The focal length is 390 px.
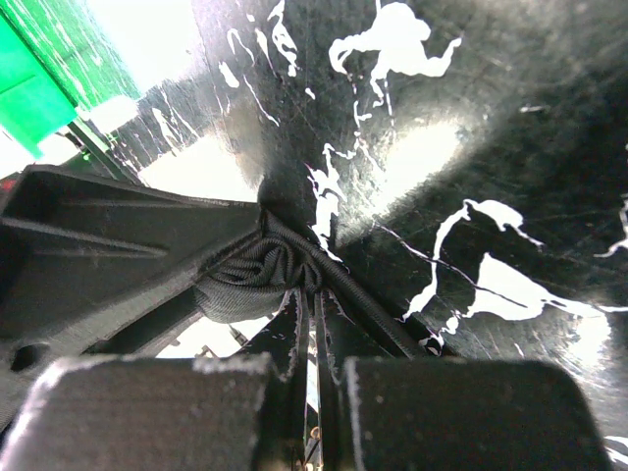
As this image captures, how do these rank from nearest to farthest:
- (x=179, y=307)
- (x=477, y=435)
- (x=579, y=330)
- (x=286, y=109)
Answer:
(x=477, y=435)
(x=579, y=330)
(x=286, y=109)
(x=179, y=307)

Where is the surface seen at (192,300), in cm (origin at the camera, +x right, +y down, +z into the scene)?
(-4.8, 2.4, 14.8)

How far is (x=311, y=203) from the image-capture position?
11.1 centimetres

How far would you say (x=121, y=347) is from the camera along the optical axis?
0.142 metres

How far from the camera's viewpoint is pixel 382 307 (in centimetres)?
12.2

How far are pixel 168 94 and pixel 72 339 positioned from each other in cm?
8.9

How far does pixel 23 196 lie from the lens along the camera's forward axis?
0.123m

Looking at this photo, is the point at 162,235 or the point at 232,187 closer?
the point at 162,235

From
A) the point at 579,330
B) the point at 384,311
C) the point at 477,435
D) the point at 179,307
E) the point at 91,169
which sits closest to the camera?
the point at 477,435

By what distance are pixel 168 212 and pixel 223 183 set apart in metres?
0.037

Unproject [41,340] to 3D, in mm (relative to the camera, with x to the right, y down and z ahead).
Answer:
(-74, 27, 102)

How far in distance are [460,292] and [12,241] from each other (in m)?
0.131

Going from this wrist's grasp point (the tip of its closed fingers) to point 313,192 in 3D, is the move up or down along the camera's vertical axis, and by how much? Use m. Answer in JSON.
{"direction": "up", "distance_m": 0.032}

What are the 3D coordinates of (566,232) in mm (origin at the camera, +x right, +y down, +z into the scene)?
(34, -1, 53)

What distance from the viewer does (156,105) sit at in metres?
0.161

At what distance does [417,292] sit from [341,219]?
2.8cm

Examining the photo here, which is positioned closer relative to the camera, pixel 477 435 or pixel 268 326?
pixel 477 435

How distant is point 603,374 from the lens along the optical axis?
67mm

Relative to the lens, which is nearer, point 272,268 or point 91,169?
point 272,268

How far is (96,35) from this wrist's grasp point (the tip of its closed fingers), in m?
0.138

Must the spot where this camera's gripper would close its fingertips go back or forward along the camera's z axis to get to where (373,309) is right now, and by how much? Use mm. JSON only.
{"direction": "back", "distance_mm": 28}

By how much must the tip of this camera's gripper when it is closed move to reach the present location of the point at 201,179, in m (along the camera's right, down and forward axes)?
(-0.056, -0.049, 0.041)

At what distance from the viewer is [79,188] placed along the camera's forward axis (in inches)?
5.20

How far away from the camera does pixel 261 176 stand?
0.413 feet

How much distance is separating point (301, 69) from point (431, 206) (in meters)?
0.035

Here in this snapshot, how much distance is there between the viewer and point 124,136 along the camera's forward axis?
0.918 ft

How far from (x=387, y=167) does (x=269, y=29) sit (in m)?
0.034
